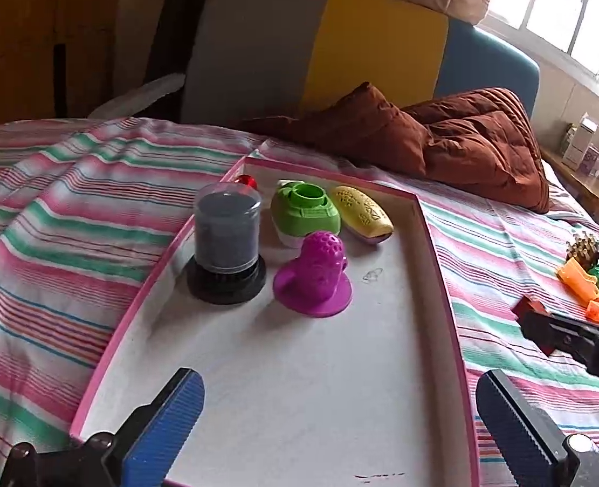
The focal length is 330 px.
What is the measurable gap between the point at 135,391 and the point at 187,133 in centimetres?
39.5

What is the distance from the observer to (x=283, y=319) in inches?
8.33

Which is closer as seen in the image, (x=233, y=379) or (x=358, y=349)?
(x=233, y=379)

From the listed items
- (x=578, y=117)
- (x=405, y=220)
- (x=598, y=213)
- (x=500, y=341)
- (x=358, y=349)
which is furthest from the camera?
(x=578, y=117)

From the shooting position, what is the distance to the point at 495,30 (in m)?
0.967

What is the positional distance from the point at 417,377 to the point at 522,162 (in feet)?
1.672

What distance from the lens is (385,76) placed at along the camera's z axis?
2.835 feet

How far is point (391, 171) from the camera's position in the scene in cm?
44.5

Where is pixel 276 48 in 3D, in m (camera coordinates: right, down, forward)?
(-0.084, -0.579, 0.860)

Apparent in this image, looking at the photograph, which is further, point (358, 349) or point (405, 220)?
point (405, 220)

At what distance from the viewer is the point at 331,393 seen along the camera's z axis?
0.172 metres

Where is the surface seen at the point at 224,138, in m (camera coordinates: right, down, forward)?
(-0.108, -0.148, 0.446)

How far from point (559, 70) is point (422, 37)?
798 mm

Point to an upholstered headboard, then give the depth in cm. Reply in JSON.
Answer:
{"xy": [369, 43], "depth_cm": 83.0}

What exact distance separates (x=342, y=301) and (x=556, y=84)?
1537 millimetres

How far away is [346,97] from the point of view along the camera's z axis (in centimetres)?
42.9

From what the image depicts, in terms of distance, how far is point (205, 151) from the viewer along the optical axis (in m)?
0.408

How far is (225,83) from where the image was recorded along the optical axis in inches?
36.04
